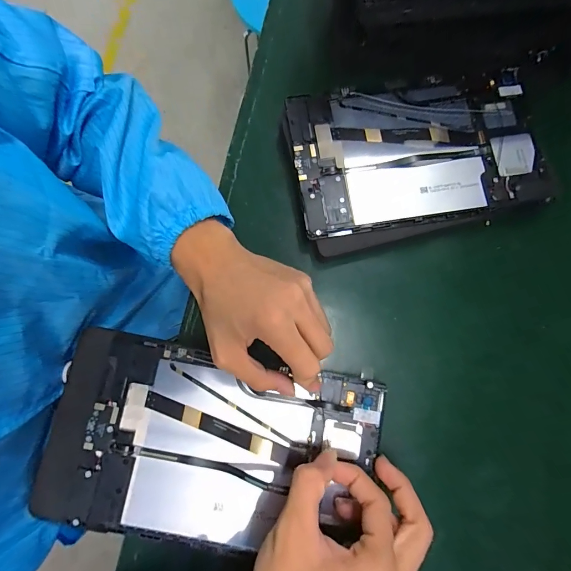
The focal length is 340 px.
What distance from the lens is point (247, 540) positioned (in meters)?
0.274

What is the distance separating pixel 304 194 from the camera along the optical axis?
1.074ft

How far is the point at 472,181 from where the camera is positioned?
331mm

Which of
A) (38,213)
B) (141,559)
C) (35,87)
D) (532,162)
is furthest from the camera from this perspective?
(532,162)

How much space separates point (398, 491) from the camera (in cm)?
26.4

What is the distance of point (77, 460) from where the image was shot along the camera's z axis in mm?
278

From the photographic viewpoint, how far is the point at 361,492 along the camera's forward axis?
0.827 feet

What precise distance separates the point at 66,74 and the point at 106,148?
60 millimetres

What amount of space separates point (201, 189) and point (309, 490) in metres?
0.252

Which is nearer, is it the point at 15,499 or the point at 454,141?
the point at 15,499

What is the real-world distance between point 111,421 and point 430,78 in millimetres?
443

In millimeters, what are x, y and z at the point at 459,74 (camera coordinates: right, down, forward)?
(179, -217, 351)

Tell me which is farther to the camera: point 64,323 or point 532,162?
point 532,162

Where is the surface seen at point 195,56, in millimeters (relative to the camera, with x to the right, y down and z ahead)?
(-439, -1114, 1667)

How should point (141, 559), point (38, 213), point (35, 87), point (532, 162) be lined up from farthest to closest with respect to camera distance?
1. point (532, 162)
2. point (141, 559)
3. point (35, 87)
4. point (38, 213)

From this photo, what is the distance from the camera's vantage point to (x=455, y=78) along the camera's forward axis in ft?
1.157

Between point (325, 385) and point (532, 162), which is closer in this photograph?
point (325, 385)

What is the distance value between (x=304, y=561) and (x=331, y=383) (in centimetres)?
12.3

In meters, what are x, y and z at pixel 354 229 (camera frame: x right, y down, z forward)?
(0.065, -0.053, 0.322)

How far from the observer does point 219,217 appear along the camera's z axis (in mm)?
310

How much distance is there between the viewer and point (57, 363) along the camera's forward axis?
0.280m

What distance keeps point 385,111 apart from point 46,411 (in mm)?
404

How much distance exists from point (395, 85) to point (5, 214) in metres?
0.353
